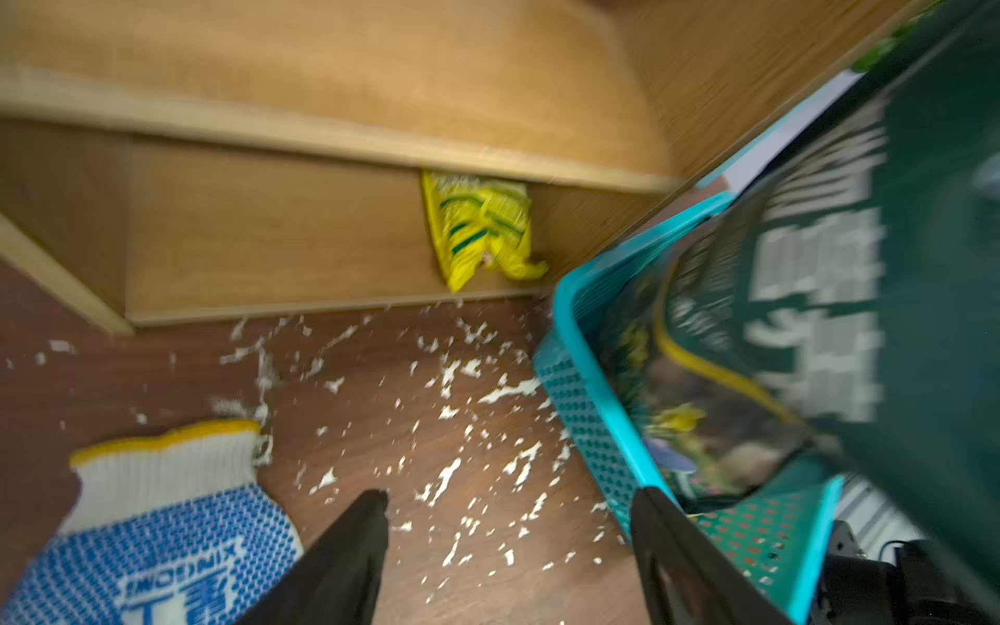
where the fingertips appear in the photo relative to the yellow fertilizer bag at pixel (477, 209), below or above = below
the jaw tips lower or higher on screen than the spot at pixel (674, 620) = higher
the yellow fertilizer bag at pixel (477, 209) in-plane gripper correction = left by 0.8 in, up by 1.0 in
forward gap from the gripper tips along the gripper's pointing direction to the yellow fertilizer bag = 8.9 in
